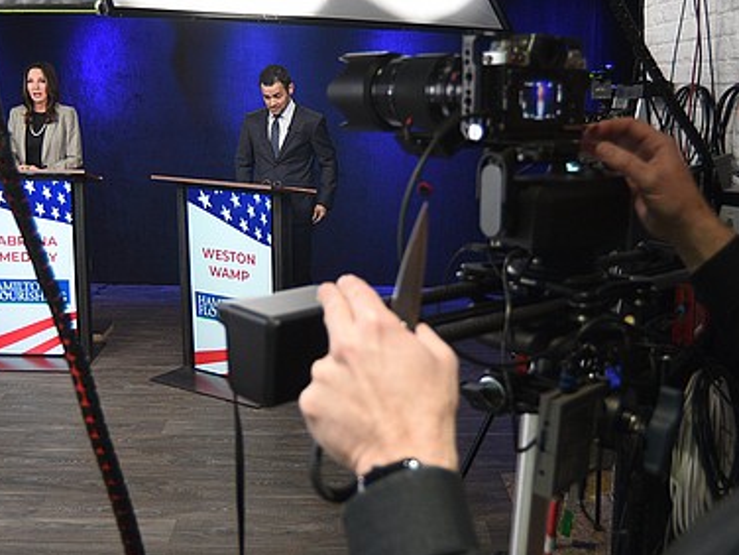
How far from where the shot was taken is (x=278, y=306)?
793 millimetres

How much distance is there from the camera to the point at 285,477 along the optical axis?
3140 mm

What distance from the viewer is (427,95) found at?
102 centimetres

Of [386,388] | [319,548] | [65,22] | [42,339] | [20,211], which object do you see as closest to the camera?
[20,211]

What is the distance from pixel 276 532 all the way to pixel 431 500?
7.03ft

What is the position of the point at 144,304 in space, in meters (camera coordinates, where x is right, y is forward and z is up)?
(-1.62, 6.05, -0.19)

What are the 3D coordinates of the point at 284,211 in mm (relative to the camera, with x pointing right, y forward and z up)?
(-385, 3764, 297)

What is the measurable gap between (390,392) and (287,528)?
7.05ft

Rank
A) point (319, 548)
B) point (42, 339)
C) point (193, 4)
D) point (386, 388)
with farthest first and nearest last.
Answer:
point (42, 339) → point (193, 4) → point (319, 548) → point (386, 388)

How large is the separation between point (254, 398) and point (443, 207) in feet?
19.5

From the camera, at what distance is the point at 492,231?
1.01m

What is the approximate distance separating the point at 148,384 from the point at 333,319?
355cm

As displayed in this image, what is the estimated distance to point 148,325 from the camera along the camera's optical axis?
17.7 ft

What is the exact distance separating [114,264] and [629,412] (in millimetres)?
6107

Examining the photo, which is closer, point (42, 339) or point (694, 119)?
point (694, 119)

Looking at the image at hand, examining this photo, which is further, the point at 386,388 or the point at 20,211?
the point at 386,388

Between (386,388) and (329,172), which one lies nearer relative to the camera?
(386,388)

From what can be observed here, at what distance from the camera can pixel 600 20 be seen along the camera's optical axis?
20.7ft

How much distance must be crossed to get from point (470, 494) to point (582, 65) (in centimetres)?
219

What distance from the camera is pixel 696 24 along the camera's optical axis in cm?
266

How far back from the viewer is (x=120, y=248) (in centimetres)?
670

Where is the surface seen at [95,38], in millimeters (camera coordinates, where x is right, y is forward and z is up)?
(-2125, 6408, 1850)

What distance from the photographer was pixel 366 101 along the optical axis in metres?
1.09
